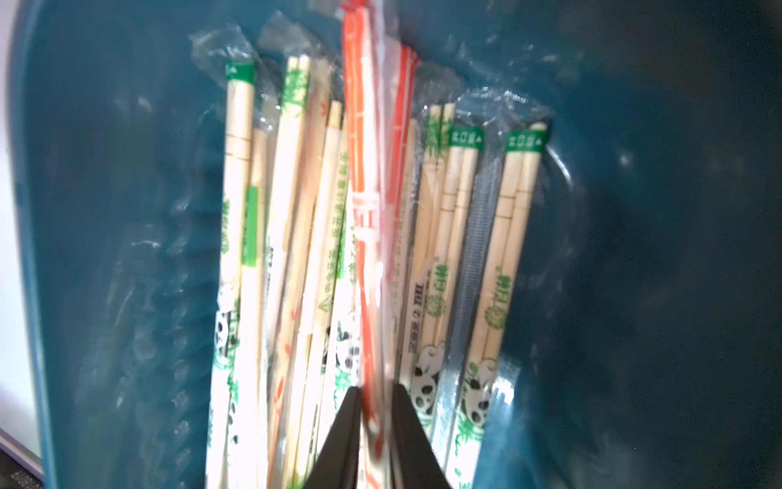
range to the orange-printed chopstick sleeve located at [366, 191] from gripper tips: 6.7 cm.
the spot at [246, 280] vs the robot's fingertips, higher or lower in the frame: Higher.
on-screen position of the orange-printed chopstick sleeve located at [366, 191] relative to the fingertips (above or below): Above.
